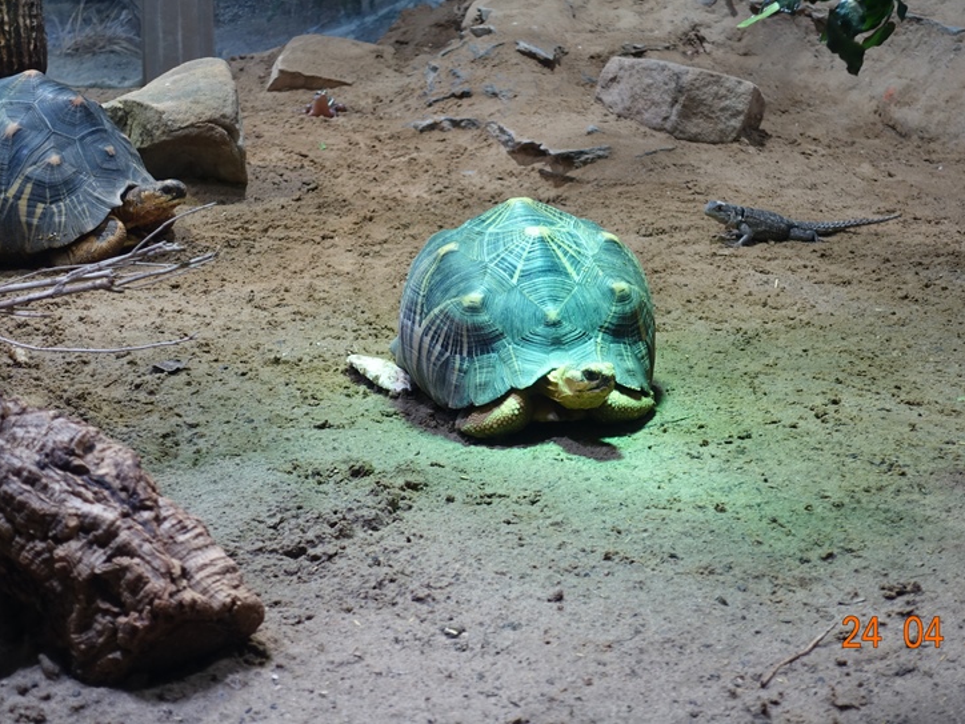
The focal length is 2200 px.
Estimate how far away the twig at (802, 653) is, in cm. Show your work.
Endpoints: (759, 684), (840, 622)
Real size: about 7.7 cm
Size in pixels = sqrt((840 - 759)^2 + (684 - 622)^2) = 102 px
Distance from the camera = focal length * real size / size in pixels = 2200 * 7.7 / 102 = 166.1 cm
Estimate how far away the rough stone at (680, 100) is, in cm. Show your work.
Endpoints: (597, 85), (762, 119)
Real size: about 27.3 cm
Size in pixels = sqrt((762 - 597)^2 + (119 - 85)^2) = 168 px
Distance from the camera = focal length * real size / size in pixels = 2200 * 27.3 / 168 = 357.5 cm
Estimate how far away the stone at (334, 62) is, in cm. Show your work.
Endpoints: (272, 66), (387, 62)
Real size: about 21.0 cm
Size in pixels = sqrt((387 - 272)^2 + (66 - 62)^2) = 115 px
Distance from the camera = focal length * real size / size in pixels = 2200 * 21.0 / 115 = 401.7 cm
